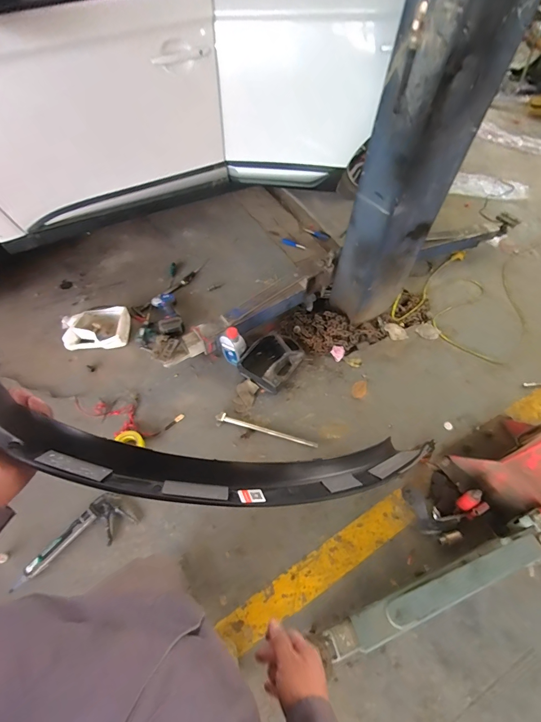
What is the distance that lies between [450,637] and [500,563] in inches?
11.48

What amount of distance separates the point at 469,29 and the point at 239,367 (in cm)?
130.6

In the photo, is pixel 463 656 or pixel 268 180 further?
pixel 268 180

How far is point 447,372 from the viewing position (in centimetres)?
170.5

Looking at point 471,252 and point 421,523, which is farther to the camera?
point 471,252

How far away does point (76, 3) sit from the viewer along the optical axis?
3.854 feet

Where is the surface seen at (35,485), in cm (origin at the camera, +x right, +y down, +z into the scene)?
(-82.8, 44.0, 122.8)

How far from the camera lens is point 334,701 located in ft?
3.39

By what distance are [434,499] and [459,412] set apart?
1.388ft

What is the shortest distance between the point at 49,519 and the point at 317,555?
3.119 feet

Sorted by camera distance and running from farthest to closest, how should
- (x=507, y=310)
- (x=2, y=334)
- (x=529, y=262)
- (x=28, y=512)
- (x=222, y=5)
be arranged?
(x=529, y=262), (x=507, y=310), (x=2, y=334), (x=222, y=5), (x=28, y=512)

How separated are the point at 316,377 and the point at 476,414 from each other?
0.73 meters

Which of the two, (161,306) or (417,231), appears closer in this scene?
(417,231)

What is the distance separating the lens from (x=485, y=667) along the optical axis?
3.546 ft

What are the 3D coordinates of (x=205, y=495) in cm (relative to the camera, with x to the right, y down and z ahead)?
(-6.9, 14.2, 36.8)

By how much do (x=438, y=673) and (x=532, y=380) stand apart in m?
1.29

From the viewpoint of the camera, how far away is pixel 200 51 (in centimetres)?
147.4

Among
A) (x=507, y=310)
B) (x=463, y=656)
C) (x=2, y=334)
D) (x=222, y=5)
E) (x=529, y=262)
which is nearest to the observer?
(x=463, y=656)

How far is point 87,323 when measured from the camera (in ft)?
5.45

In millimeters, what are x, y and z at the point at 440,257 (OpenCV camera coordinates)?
(1004, -612, 2056)

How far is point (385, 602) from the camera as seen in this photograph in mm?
1095

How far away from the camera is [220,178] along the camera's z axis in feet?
6.20

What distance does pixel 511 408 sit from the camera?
62.56 inches
